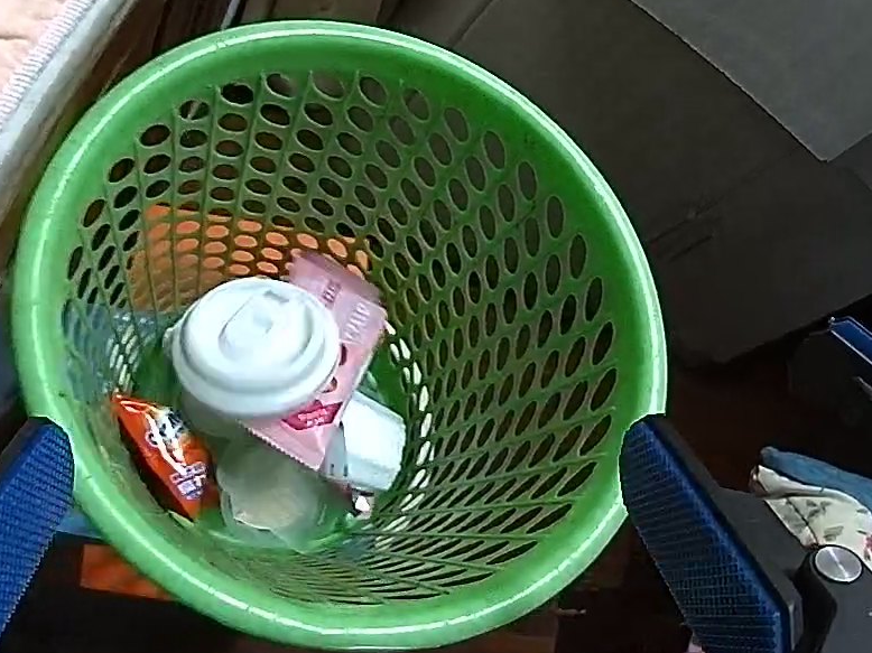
Input: For someone facing the lens head-on, which arm, left or right, could reach the round white plastic lid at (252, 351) without crossing their body?
(1) right
(2) left
Output: 1
Input: Compared with the right side of the image, does the left side show more or less of the round white plastic lid?
(1) less
(2) more
Output: 2
